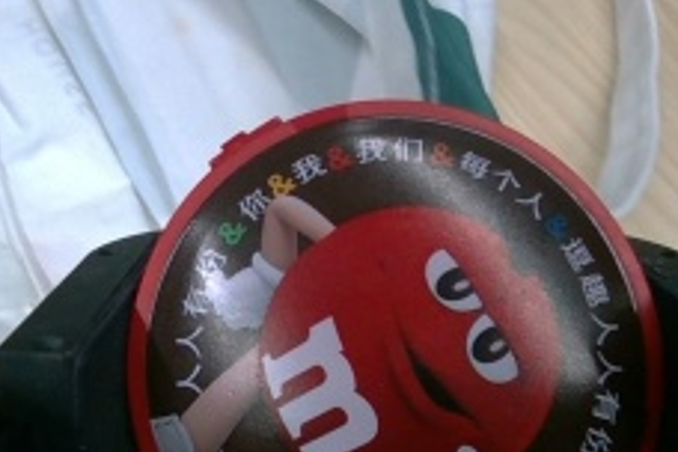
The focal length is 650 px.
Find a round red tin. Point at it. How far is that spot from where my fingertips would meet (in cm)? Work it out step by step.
Where the fingertips would meet: at (374, 269), depth: about 11.2 cm
Round red tin: at (394, 355), depth: about 7.4 cm
Forward = object depth - fingertip depth = 7.4 - 11.2 = -3.8 cm
Right of the fingertips: about -0.1 cm
Down from the fingertips: about 0.8 cm
Total distance = sqrt(forward^2 + right^2 + down^2) = sqrt((-3.8)^2 + (-0.1)^2 + 0.8^2) = 3.9 cm
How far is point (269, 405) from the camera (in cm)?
7.4
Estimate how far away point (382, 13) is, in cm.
23.3
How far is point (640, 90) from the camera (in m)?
0.300
